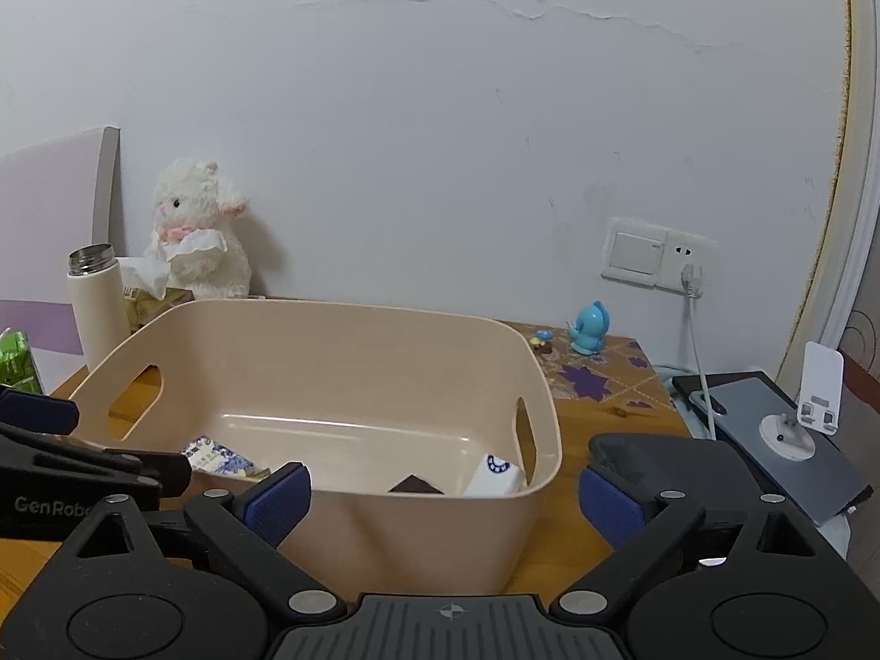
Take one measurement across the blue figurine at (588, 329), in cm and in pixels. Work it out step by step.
True span ≈ 7.4 cm
Edges: (581, 353), (597, 301)
Span in pixels = √((597 − 581)² + (353 − 301)²) = 54 px
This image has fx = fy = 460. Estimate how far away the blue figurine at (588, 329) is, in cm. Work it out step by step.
Depth = focal length × true span ÷ span in pixels = 460 × 7.4 ÷ 54 = 63.0 cm
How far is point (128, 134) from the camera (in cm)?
55.1
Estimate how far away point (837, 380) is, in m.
0.45
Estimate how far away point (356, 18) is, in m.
0.48
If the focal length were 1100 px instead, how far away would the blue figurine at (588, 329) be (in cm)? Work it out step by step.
Depth = focal length × true span ÷ span in pixels = 1100 × 7.4 ÷ 54 = 150.7 cm
